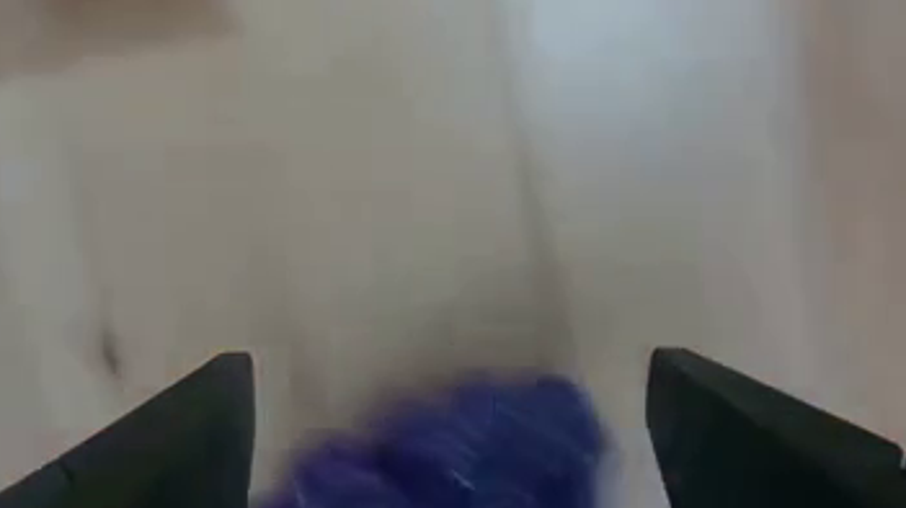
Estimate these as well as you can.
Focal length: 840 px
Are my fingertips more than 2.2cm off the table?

yes

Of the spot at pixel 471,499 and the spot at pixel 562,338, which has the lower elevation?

spot at pixel 562,338

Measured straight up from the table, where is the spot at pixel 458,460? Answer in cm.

1.9

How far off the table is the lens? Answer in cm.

14.3

